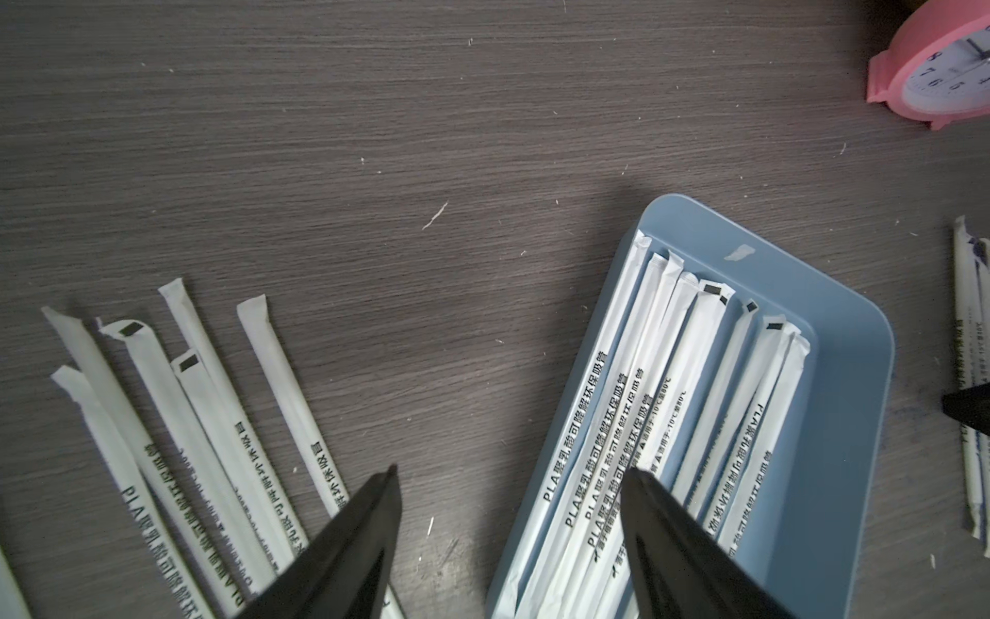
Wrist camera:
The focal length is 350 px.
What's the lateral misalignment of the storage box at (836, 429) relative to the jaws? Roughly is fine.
9 in to the right, approximately.

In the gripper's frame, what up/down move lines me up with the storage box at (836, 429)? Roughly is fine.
It's 3 in down in the gripper's frame.

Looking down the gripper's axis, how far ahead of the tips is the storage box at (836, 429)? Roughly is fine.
I'd say 4 in.

